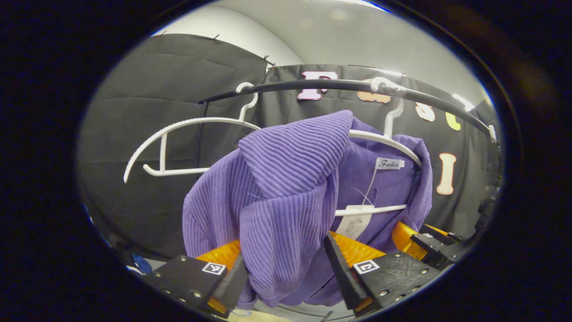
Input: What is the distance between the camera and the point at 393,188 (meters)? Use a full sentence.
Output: Measured from the camera, the point at 393,188 is 0.156 meters away.
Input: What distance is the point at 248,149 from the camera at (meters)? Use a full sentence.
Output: Seen from the camera, the point at 248,149 lies at a depth of 0.096 meters.
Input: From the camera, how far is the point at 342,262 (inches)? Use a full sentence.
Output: The range from the camera to the point at 342,262 is 2.7 inches.
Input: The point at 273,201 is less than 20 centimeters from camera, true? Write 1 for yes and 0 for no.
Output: 1
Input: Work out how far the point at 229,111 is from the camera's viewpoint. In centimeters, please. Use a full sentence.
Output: From where the picture was taken, the point at 229,111 is about 88.8 centimeters away.
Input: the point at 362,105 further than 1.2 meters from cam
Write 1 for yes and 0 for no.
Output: 0
